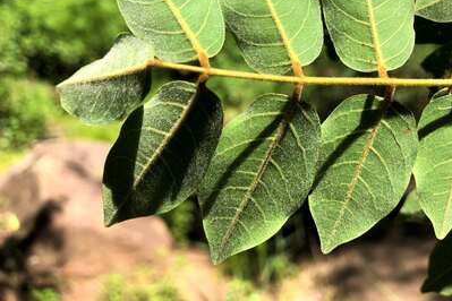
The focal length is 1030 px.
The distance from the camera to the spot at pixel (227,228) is 294 millimeters.
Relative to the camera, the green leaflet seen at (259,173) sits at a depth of 293 millimeters.
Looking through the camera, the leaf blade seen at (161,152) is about 285 millimeters away.
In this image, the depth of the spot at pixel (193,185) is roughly 285 millimeters.
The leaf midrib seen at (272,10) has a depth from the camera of 297 millimeters.
